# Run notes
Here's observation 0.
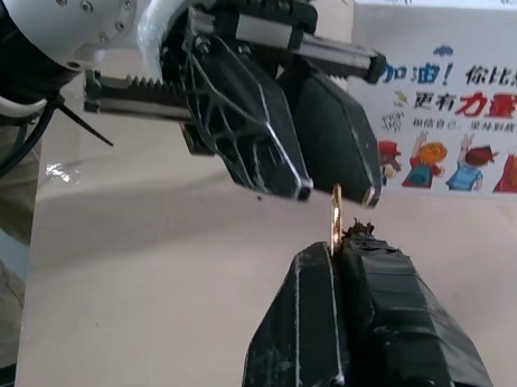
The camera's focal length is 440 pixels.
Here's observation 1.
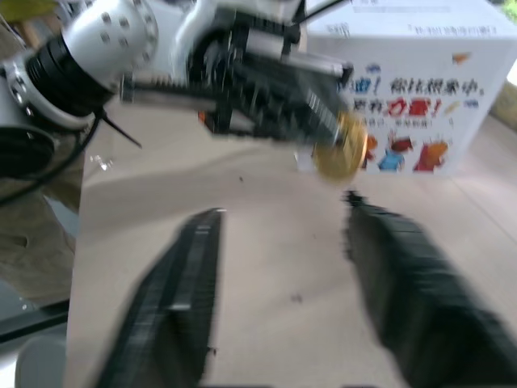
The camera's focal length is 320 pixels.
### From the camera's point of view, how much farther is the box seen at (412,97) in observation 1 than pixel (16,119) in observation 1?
3.7 centimetres

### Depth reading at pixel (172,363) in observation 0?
25.7 centimetres

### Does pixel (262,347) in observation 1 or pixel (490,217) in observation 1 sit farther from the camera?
Pixel (490,217) in observation 1

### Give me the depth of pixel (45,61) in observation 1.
22.4 centimetres

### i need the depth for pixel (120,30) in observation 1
20.9 centimetres

